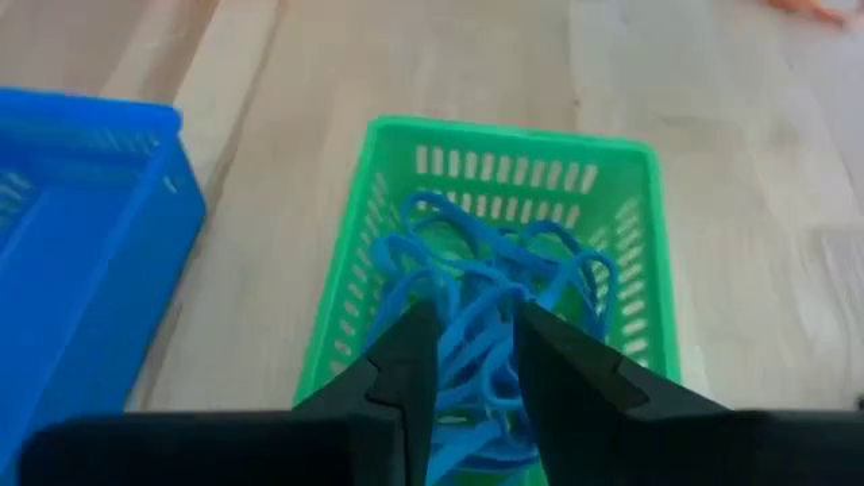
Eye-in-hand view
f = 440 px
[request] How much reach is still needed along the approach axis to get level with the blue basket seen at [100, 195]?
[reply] 12.1 cm
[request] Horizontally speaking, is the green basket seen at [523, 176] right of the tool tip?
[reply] yes
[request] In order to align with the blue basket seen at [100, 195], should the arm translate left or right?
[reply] left
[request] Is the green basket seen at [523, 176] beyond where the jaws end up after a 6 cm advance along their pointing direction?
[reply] yes
